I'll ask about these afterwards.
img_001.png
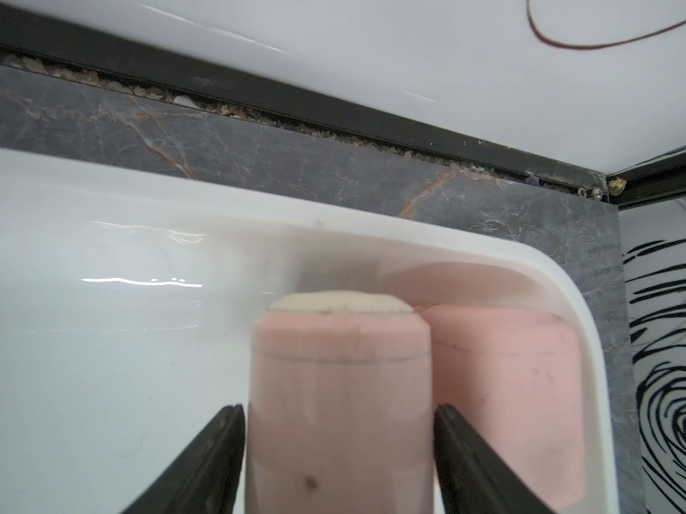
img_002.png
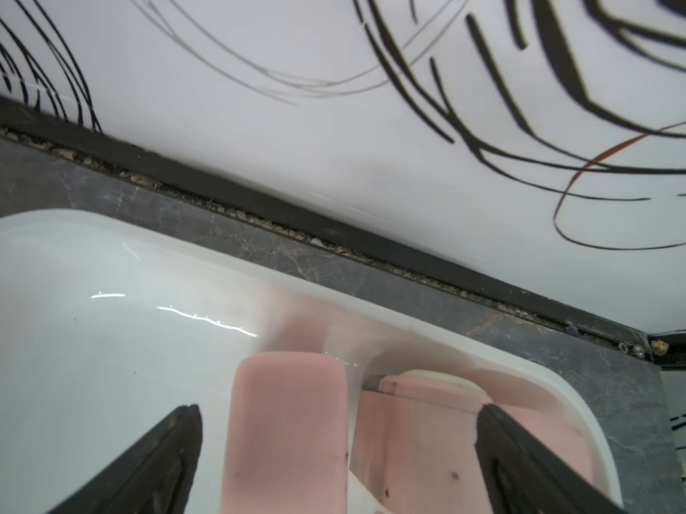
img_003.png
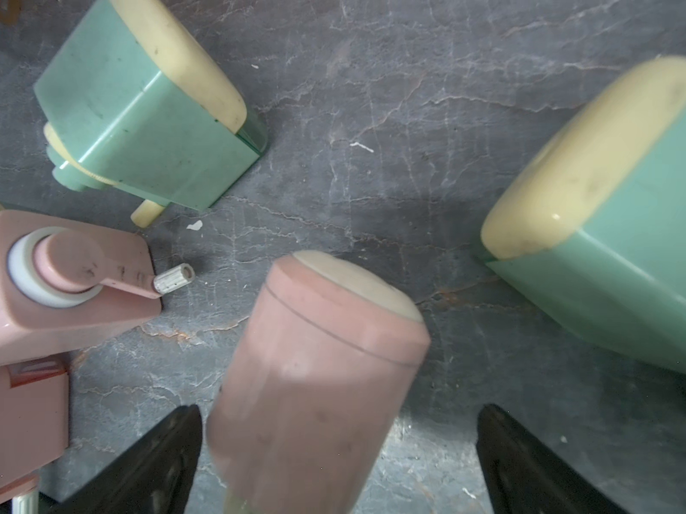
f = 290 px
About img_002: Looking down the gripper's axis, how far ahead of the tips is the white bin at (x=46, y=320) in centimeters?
Roughly 6.4 centimetres.
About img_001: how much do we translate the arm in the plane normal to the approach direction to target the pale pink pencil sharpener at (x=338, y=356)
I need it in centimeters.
Slide 0.0 centimetres to the left and 3.4 centimetres up.
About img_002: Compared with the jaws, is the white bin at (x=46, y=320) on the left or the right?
The white bin at (x=46, y=320)? left.
